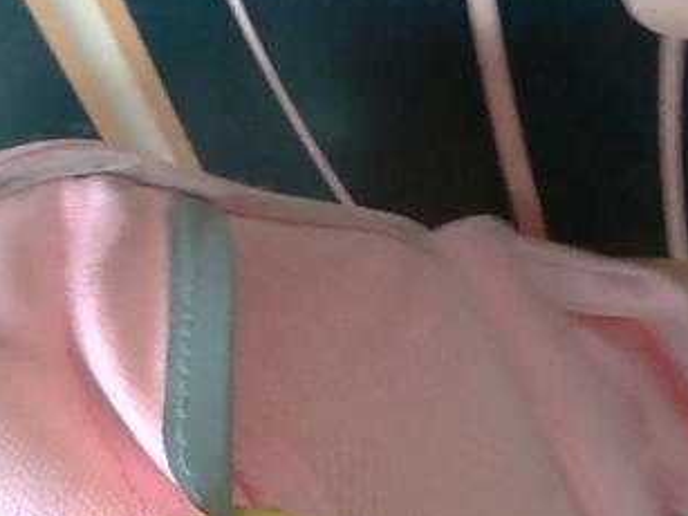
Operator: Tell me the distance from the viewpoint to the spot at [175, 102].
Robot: 36.7 centimetres
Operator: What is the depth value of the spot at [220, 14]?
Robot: 32.4 centimetres
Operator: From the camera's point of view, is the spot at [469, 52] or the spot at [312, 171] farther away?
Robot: The spot at [312, 171]
